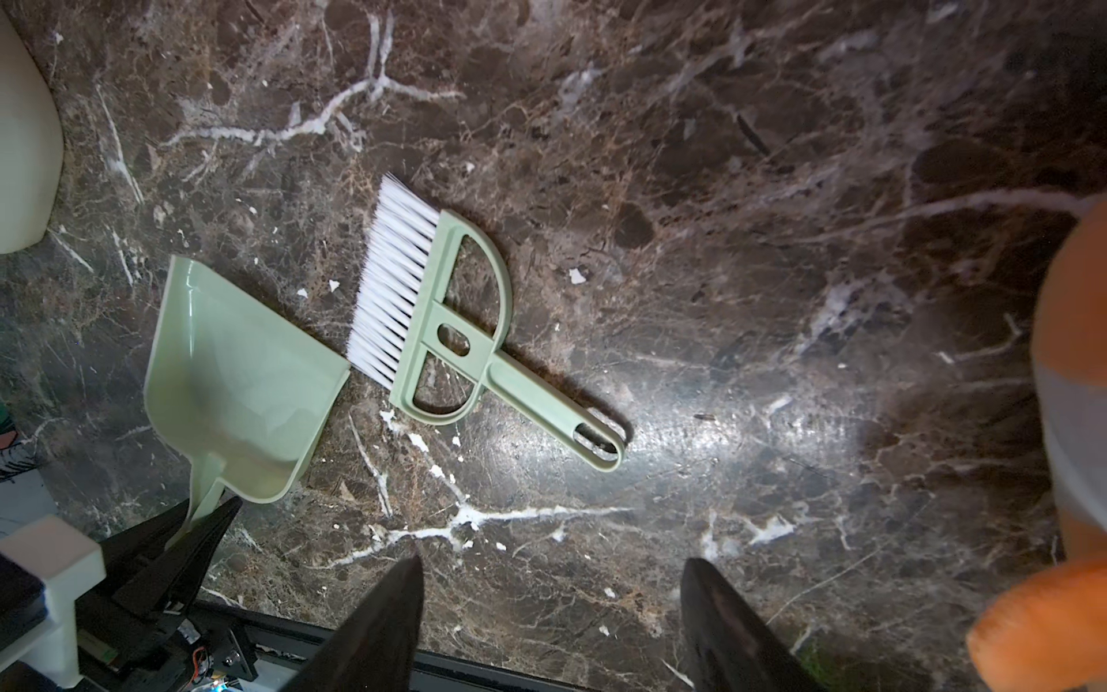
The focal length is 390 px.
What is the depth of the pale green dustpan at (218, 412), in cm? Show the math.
Actual size ≈ 11.7 cm
Edges: (145, 379), (311, 454)
Size in pixels = √((311 − 145)² + (454 − 379)²) = 182 px
Distance = focal length × actual size ÷ size in pixels = 390 × 11.7 ÷ 182 = 25.1 cm
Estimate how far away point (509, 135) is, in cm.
16.7
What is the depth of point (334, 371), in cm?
24.7
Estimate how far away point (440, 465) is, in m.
0.23
